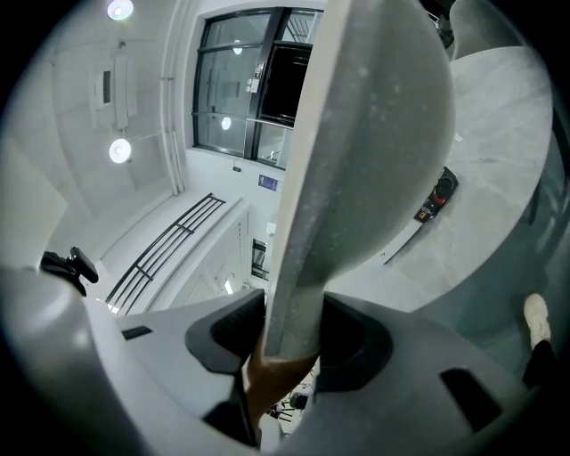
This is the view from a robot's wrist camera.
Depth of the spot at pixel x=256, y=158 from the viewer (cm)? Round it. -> Approximately 273 centimeters.
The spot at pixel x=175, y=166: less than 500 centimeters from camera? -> Yep
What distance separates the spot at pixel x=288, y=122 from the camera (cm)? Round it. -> 212 centimeters or so.
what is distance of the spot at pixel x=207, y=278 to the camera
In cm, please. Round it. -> Around 274 centimeters.
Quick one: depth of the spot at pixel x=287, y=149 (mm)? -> It's 2439 millimeters away.
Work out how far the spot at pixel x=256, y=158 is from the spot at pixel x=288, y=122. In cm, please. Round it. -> approx 102 centimeters
